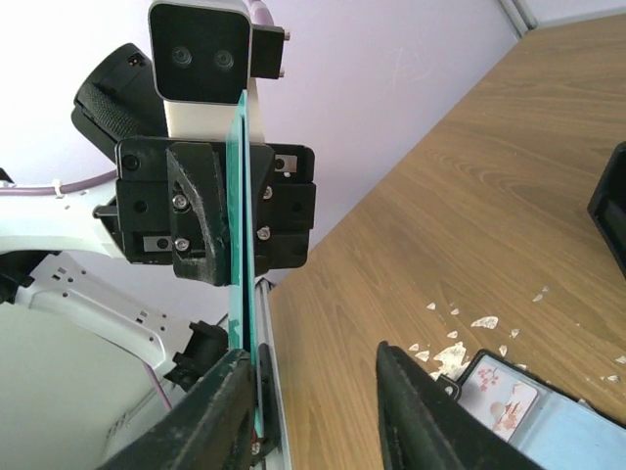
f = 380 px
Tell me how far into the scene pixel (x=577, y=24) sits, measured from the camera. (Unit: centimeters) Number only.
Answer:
58.4
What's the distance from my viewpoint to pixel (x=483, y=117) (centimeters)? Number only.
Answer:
61.1
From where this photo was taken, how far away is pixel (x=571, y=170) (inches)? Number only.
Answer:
16.2
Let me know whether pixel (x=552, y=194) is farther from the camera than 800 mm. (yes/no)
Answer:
No.
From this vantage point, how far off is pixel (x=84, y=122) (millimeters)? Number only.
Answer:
252
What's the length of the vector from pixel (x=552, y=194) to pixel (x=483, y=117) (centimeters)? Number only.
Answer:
24.8
